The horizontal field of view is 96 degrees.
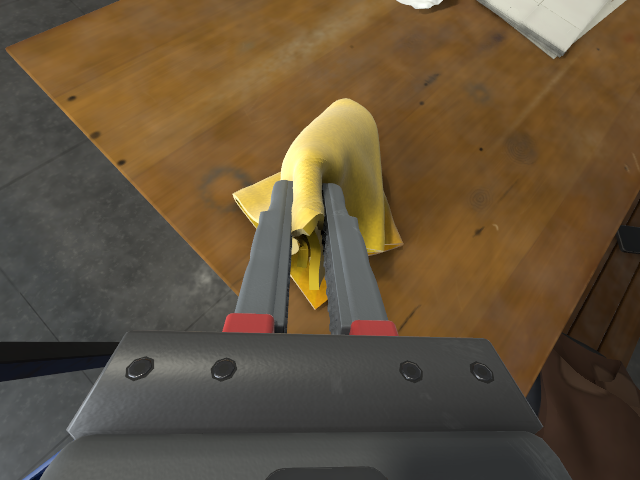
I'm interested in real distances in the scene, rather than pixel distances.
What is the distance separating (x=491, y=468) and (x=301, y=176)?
12.1 centimetres

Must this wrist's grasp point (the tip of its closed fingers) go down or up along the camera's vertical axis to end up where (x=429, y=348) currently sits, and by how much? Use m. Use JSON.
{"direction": "down", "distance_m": 0.050}

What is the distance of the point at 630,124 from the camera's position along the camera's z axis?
1.271 feet

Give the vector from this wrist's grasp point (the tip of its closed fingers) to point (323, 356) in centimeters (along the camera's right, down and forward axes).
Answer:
(0.8, 5.0, -10.7)

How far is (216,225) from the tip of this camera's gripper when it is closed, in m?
0.133

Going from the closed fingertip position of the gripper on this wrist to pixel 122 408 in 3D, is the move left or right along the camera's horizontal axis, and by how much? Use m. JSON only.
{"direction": "left", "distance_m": 0.025}

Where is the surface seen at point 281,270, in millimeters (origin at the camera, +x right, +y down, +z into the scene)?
(-13, 10, 97)

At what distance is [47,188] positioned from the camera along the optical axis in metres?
1.006

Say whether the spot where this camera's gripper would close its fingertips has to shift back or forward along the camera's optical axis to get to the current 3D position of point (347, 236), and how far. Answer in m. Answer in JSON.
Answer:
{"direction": "back", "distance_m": 0.050}

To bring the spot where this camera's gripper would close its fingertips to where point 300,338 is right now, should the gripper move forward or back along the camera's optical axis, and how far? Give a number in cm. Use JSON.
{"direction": "back", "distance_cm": 10.4}

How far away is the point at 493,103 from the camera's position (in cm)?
36.6

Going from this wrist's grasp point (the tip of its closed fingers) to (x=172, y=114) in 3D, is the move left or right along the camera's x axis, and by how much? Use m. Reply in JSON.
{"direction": "left", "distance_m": 0.145}

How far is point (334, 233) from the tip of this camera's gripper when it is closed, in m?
0.054

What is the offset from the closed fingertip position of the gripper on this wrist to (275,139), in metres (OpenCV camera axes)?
(-0.040, -0.080, 0.139)

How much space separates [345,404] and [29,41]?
0.467m

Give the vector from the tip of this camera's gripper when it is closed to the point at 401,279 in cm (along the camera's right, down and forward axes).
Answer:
(8.4, 6.3, 10.5)

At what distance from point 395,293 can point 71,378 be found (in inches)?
40.61

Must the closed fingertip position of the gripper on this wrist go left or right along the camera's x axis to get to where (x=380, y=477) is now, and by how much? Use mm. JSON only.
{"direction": "right", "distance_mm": 16}

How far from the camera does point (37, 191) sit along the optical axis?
998mm

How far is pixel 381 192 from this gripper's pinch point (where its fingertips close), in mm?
92
